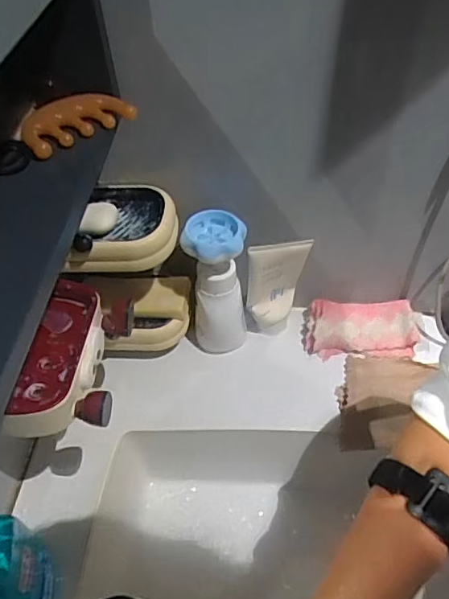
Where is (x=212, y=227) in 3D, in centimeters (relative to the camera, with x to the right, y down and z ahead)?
(-1.2, -8.1, 59.1)

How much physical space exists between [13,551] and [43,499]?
0.340 feet

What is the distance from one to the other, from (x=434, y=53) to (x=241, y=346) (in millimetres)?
423

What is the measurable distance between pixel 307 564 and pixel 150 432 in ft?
0.805

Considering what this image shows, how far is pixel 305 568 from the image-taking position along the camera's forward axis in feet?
1.992

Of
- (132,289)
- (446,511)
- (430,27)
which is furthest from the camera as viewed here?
(132,289)

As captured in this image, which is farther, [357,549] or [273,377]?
[273,377]

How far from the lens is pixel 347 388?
2.061 feet

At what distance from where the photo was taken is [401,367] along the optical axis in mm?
649

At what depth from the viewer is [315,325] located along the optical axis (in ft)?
2.209

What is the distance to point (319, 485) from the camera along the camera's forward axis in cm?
66.2

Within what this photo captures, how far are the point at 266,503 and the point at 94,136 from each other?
0.472 m

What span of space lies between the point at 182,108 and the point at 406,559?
466 millimetres

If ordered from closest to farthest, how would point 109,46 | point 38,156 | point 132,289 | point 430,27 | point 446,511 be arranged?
point 446,511, point 38,156, point 109,46, point 430,27, point 132,289

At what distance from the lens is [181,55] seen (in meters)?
0.534

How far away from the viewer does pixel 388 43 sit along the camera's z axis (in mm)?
563

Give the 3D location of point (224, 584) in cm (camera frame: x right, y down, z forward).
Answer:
(0.1, 32.4, 58.8)

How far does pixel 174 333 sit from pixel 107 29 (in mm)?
339

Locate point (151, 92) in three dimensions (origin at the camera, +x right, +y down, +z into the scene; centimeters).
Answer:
(-7.3, -21.0, 53.3)

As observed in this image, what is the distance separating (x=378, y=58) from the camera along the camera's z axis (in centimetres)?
57.7

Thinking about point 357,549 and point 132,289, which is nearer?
point 357,549

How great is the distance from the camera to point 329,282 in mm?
683

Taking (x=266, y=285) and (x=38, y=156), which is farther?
(x=266, y=285)
